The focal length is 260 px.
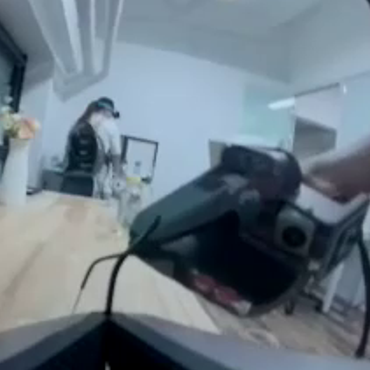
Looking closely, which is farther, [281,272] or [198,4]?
[198,4]

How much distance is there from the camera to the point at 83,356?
0.08 metres

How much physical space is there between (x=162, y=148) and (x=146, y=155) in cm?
62.4

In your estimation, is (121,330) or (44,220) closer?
(121,330)

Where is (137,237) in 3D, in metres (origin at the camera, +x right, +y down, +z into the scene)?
(-0.031, 0.036, 0.176)

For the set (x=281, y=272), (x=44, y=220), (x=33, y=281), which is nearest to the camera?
(x=281, y=272)

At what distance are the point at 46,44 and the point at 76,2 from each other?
43.8cm

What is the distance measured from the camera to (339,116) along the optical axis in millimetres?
3501

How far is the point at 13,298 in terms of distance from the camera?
0.28m

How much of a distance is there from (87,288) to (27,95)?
2.27m

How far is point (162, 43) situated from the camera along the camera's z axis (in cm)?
345.9

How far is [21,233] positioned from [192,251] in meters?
0.52

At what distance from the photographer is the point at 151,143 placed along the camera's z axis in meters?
2.95

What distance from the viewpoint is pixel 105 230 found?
773 mm

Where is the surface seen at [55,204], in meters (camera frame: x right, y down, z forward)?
(-0.517, 0.080, 0.974)

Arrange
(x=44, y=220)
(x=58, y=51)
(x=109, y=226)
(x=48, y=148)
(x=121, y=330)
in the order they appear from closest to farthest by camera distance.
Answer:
(x=121, y=330) → (x=44, y=220) → (x=109, y=226) → (x=58, y=51) → (x=48, y=148)

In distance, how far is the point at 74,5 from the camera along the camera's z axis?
5.226 ft

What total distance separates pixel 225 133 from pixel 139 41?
1.75 meters

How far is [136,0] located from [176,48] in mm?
908

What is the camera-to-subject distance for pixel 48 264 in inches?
16.83

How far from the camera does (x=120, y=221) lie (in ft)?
2.52

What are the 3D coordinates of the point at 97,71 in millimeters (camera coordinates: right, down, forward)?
(-1025, -1436, 2999)

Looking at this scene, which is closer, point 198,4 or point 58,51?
point 58,51
